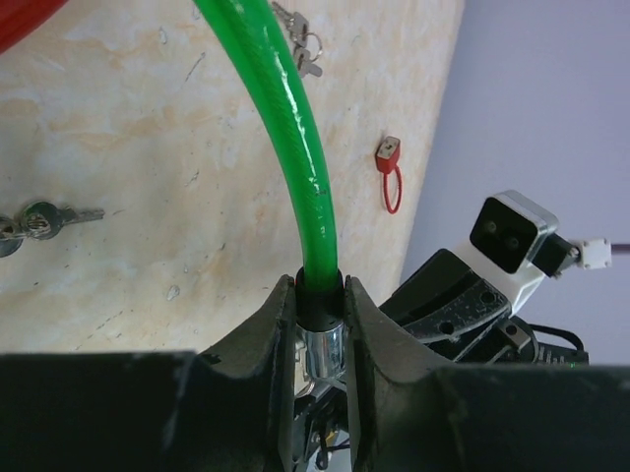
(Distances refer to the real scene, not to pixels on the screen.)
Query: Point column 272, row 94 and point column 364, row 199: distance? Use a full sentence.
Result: A string stretched from point column 272, row 94 to point column 364, row 199 would measure 15 inches.
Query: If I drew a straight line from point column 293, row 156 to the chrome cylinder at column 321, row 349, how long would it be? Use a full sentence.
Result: The 3D distance between point column 293, row 156 and the chrome cylinder at column 321, row 349 comes to 3 inches.
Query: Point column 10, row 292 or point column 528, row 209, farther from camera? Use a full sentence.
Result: For point column 10, row 292 versus point column 528, row 209, the deeper object is point column 528, row 209.
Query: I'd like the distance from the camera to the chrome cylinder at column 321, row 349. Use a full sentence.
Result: The photo places the chrome cylinder at column 321, row 349 at a depth of 6 inches.
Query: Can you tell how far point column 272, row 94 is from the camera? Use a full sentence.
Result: Seen from the camera, point column 272, row 94 lies at a depth of 3 inches.
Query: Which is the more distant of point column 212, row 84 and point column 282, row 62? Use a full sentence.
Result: In this photo, of point column 212, row 84 and point column 282, row 62, the more distant one is point column 212, row 84.
